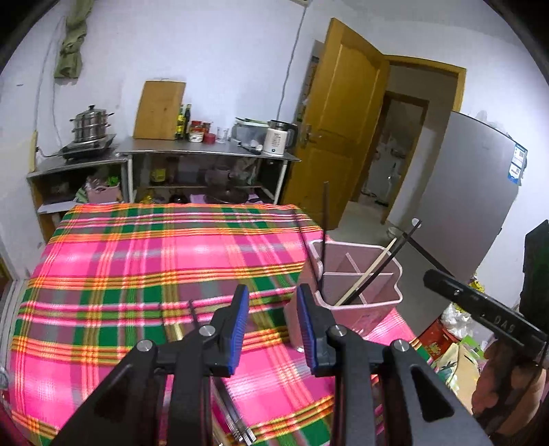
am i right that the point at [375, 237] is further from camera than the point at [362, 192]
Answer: Nope.
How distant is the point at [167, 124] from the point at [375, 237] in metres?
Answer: About 2.44 m.
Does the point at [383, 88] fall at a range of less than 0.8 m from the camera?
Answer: Nope.
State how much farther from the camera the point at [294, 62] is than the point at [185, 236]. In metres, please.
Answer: About 0.88 m.
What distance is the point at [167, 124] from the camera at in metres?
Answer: About 1.18 m.
